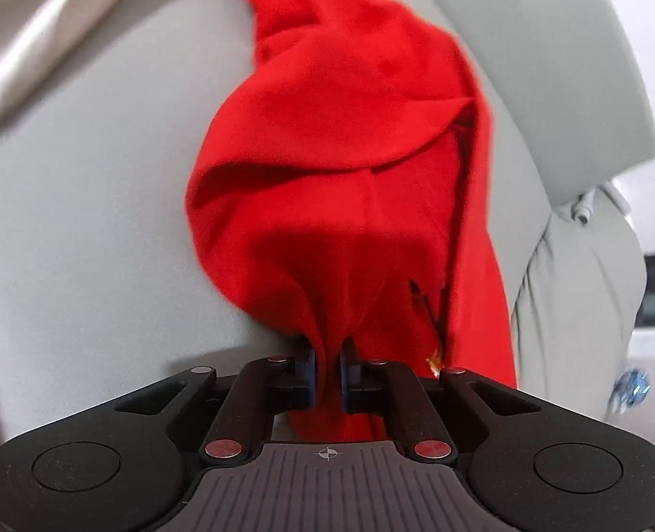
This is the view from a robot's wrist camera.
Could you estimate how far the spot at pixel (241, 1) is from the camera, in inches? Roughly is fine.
I'd estimate 7 in.
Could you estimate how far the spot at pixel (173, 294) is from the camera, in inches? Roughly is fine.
I'd estimate 6 in.
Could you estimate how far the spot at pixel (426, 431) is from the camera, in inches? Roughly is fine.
I'd estimate 3 in.
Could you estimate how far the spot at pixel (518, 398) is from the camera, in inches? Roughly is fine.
I'd estimate 3 in.
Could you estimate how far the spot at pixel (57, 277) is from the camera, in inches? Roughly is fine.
I'd estimate 4 in.
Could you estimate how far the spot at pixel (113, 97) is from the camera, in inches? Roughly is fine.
I'd estimate 5 in.
